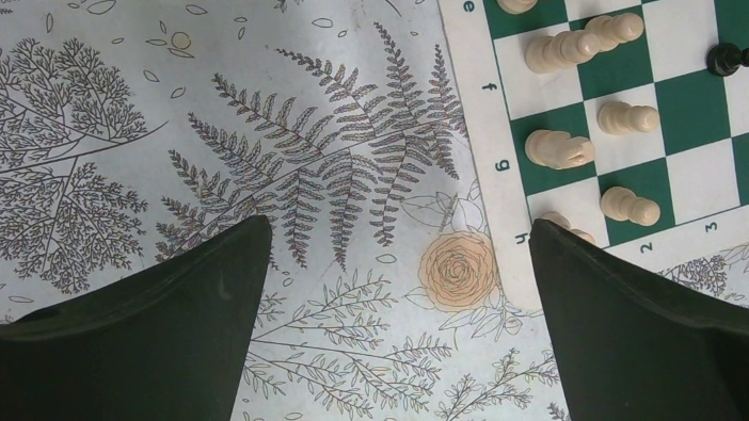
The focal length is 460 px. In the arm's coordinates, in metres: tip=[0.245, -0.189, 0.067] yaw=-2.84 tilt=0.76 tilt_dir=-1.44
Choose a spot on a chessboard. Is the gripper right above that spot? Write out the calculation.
Chessboard: pixel (744, 165)
Spot straight below the gripper: (383, 194)
Gap right in the picture: about 0.184 m
Gap up in the picture: about 0.011 m
Picture right, in the arm's axes = (cos(yaw), sin(yaw)) = (cos(-2.84), sin(-2.84)) = (-0.955, -0.297)
Picture up, in the arm's axes = (-sin(yaw), cos(yaw)) = (0.297, -0.955)
Move = gap right * picture right + gap up * picture up = 0.184 * (-0.955, -0.297) + 0.011 * (0.297, -0.955) = (-0.172, -0.065) m
New position = tip + move = (0.245, -0.189) + (-0.172, -0.065) = (0.073, -0.254) m
Length of the move = sqrt((-0.172)^2 + (-0.065)^2) = 0.184 m
Lined up (within 0.02 m)? 0.184 >= 0.02, so no
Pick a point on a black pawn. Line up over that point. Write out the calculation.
Black pawn: pixel (728, 58)
Spot straight below the gripper: (383, 194)
Gap right in the picture: about 0.163 m
Gap up in the picture: about 0.063 m
Picture right, in the arm's axes = (cos(yaw), sin(yaw)) = (cos(-2.84), sin(-2.84)) = (-0.955, -0.297)
Picture up, in the arm's axes = (-sin(yaw), cos(yaw)) = (0.297, -0.955)
Move = gap right * picture right + gap up * picture up = 0.163 * (-0.955, -0.297) + 0.063 * (0.297, -0.955) = (-0.137, -0.109) m
New position = tip + move = (0.245, -0.189) + (-0.137, -0.109) = (0.108, -0.298) m
Length of the move = sqrt((-0.137)^2 + (-0.109)^2) = 0.175 m
Lined up before the move (within 0.02 m)? 0.175 >= 0.02, so no
